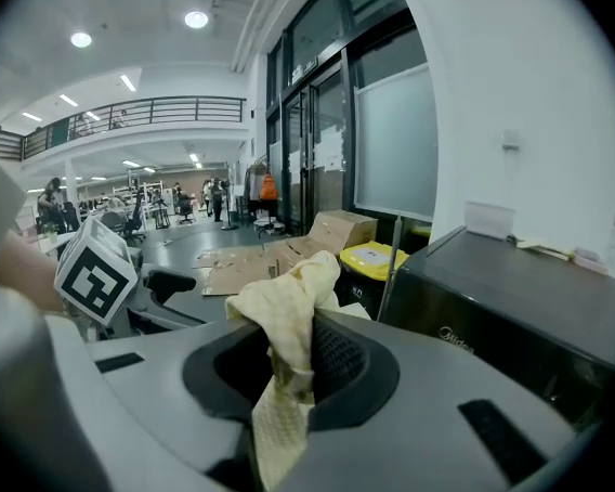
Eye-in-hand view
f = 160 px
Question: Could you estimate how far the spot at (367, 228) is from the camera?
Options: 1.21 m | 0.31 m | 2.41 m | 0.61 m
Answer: 1.21 m

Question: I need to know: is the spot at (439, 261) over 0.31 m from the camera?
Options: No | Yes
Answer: No

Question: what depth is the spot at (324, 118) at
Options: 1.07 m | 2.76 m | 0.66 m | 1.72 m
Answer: 1.72 m

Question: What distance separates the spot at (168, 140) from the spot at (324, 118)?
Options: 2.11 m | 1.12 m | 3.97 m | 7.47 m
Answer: 3.97 m

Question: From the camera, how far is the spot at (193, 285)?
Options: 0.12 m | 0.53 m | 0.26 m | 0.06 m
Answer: 0.26 m

